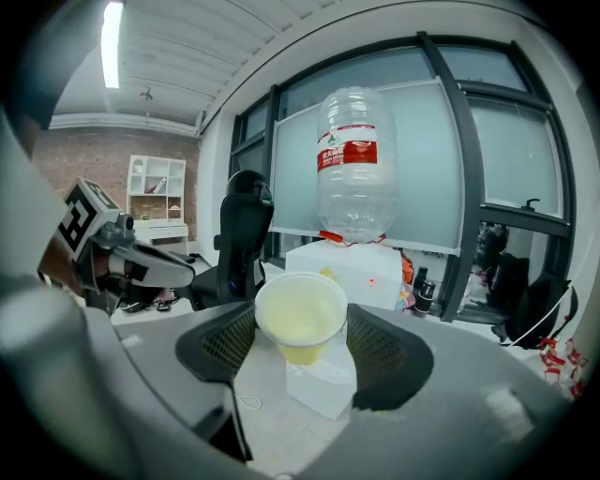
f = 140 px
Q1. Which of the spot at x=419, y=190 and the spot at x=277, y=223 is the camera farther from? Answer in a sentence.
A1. I'd go with the spot at x=277, y=223.

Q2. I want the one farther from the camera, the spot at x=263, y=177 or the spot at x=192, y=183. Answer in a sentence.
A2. The spot at x=192, y=183 is further away.

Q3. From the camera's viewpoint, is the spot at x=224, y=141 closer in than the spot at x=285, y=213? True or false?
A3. false

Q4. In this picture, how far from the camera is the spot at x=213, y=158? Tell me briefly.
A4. Close to 5.8 ft.

